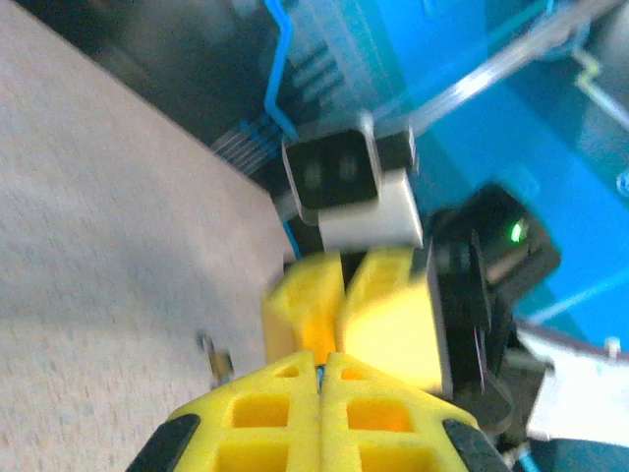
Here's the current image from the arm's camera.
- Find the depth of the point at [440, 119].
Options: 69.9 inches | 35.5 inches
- 35.5 inches
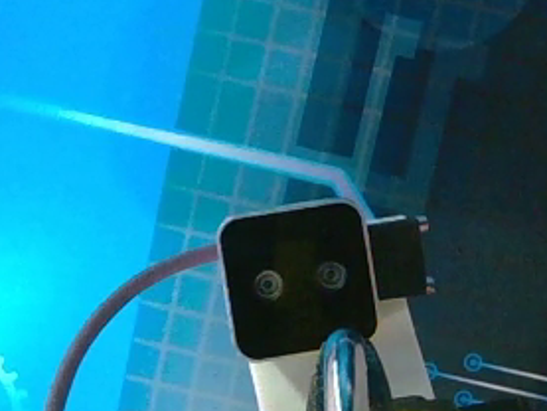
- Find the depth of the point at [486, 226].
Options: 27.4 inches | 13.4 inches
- 27.4 inches
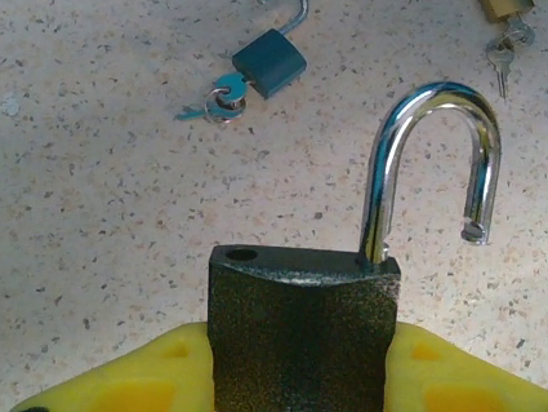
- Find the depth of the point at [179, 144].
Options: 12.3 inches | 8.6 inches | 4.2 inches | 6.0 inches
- 8.6 inches
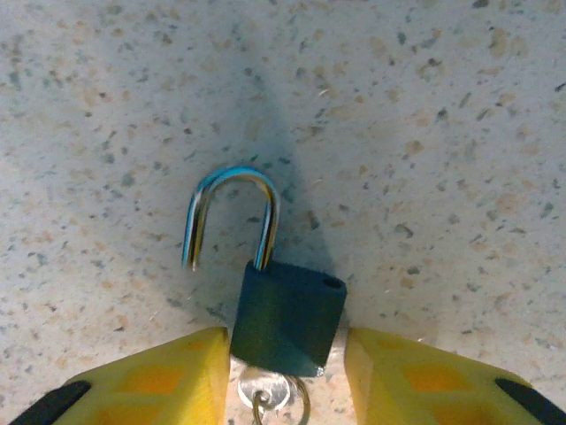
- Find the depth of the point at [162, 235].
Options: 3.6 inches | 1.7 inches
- 3.6 inches
